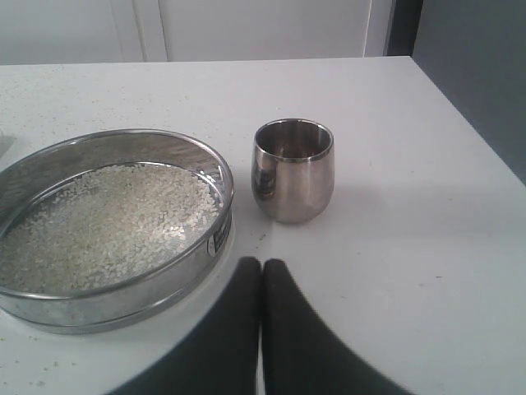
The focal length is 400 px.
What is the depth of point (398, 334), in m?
0.28
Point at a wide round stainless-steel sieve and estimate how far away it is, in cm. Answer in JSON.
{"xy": [163, 288], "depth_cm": 27.9}
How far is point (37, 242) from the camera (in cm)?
35.5
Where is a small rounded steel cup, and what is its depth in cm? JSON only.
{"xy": [292, 170], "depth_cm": 32.2}
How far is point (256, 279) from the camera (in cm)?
10.1
